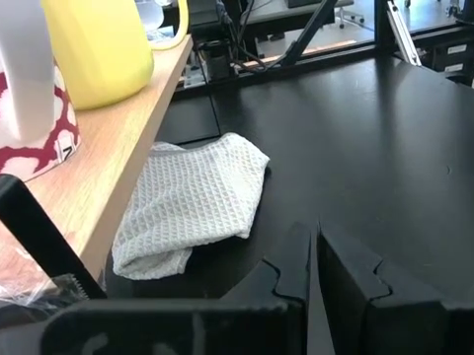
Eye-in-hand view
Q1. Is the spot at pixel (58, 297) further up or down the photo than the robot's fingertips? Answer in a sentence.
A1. In the photo, the spot at pixel (58, 297) appears further down.

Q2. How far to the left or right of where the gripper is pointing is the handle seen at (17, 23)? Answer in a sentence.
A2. To be in line with the handle seen at (17, 23), the fingertips should slide 9.4 centimeters left.

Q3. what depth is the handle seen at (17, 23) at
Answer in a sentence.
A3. The handle seen at (17, 23) appears at a camera distance of 9.9 centimeters.

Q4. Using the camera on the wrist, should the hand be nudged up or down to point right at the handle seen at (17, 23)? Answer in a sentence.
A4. For pointing at the handle seen at (17, 23), the required shift in the wrist image is up.

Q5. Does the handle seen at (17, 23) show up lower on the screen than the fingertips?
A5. No.

